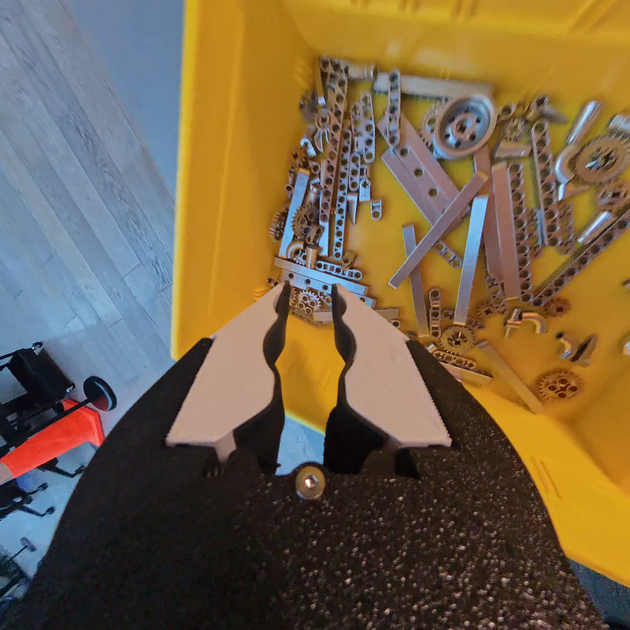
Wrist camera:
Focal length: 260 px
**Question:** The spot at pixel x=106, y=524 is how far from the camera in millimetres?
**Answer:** 49 millimeters

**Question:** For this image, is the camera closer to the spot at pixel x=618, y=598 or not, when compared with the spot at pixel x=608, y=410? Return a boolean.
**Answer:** False

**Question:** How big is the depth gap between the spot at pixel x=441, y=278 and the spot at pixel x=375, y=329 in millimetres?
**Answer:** 93 millimeters

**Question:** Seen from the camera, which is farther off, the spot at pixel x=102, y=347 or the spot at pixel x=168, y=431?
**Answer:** The spot at pixel x=102, y=347

